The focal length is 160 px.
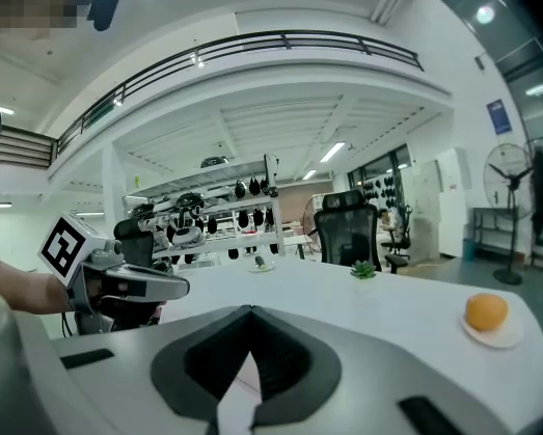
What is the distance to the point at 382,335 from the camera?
22.5 cm

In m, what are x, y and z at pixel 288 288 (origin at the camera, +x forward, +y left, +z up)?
(0.504, -0.061, -0.240)

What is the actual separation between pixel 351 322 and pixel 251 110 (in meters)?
2.615

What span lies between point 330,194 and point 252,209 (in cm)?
109.5

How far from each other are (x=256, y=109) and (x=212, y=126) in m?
0.746

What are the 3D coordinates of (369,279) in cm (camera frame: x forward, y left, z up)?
(37.4, -26.7, -16.1)

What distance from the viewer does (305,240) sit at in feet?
8.727

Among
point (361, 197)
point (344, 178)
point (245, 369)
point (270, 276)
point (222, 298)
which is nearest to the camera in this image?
point (245, 369)

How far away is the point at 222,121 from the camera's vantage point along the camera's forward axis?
206.6 centimetres

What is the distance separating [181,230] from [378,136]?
4.601m

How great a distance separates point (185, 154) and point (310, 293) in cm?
342.2

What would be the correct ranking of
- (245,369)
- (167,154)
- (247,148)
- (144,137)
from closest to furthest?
(245,369) < (144,137) < (167,154) < (247,148)

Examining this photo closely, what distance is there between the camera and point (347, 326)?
0.911 feet

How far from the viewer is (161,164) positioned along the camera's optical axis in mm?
2952

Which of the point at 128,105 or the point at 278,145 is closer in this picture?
the point at 128,105

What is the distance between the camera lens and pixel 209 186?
202.7 centimetres

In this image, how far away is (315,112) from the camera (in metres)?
2.385

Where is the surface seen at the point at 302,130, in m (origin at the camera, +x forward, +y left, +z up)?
(2.914, -0.636, 1.714)

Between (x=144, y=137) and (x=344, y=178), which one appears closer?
(x=144, y=137)

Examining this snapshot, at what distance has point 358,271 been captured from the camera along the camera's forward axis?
15.90 inches

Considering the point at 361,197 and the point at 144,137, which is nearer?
the point at 361,197

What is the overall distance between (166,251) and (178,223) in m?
0.457

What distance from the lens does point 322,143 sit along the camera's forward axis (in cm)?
338.6
